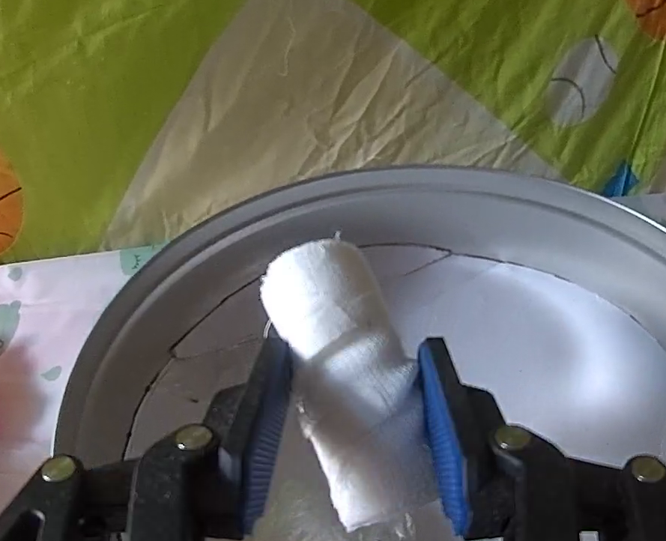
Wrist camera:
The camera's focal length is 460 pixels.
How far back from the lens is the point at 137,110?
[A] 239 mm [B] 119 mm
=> A
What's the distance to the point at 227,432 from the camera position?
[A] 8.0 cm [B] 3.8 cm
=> A
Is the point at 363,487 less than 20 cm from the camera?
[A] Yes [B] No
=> A
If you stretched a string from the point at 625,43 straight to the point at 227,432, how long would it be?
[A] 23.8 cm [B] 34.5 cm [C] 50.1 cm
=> B
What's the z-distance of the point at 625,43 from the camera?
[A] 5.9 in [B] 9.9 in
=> B
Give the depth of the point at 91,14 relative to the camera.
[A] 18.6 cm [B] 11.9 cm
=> A
